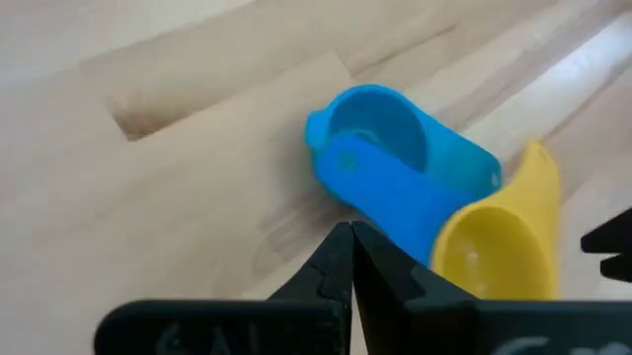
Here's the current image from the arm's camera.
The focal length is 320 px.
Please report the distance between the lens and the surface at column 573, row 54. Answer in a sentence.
From the viewpoint of this photo, the surface at column 573, row 54 is 11.2 inches away.
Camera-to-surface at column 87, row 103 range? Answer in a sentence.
Relative to the camera, the surface at column 87, row 103 sits at a depth of 6.1 inches.
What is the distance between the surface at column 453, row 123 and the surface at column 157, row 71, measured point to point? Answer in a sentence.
Taking depth into account, the surface at column 453, row 123 and the surface at column 157, row 71 are 7.5 inches apart.
